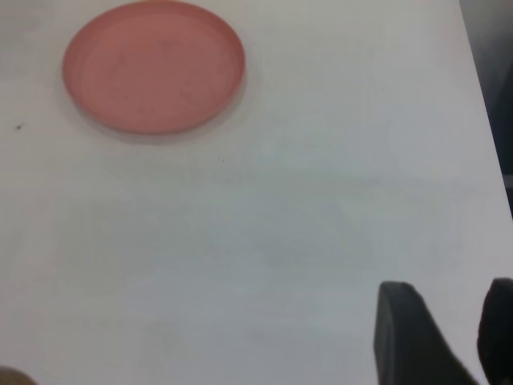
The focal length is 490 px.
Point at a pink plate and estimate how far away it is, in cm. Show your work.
Position in the image: (154, 67)
Edges: (63, 67), (244, 67)
Size in pixels = 244 - 63 = 181 px
True size: about 20.3 cm
Depth = focal length * true size / size in pixels = 490 * 20.3 / 181 = 55.0 cm
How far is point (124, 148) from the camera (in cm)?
51.8
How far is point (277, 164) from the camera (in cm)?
51.5
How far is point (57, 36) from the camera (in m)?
0.596
